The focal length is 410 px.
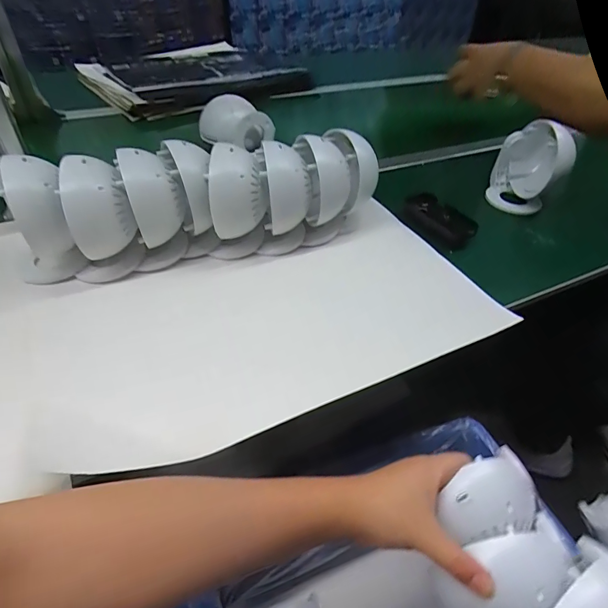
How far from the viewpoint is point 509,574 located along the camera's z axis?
0.941 ft

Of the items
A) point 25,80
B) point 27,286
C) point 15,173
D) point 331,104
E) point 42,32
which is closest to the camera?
point 15,173

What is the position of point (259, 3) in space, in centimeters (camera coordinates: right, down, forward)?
(-21.4, -145.4, 196.7)

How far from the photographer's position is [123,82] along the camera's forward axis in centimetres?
112.2

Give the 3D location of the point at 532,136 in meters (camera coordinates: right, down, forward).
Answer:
(0.346, -0.253, 0.614)

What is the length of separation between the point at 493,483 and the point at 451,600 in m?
0.09

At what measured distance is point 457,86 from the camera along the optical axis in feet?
2.60

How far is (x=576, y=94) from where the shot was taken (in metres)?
0.70

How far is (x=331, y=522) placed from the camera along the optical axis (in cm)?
29.5

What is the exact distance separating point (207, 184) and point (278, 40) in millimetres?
2300

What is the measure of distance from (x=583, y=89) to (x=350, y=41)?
209.3 cm

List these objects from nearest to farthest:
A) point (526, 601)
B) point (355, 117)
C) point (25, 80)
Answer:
1. point (526, 601)
2. point (25, 80)
3. point (355, 117)

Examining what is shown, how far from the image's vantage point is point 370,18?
228.7 cm

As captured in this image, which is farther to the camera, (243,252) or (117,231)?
(243,252)

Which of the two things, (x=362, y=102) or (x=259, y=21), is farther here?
(x=259, y=21)

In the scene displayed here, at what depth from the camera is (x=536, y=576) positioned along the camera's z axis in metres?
0.28

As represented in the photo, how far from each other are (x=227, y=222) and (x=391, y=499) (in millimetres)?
344

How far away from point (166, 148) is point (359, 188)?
0.24 meters

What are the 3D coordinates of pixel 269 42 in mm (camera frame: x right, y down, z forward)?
(-196, -1494, 2319)

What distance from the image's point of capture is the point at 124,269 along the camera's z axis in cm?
47.7

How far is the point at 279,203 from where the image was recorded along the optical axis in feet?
1.58

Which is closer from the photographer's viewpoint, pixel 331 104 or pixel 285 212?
pixel 285 212

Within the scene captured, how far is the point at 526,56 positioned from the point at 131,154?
25.39 inches
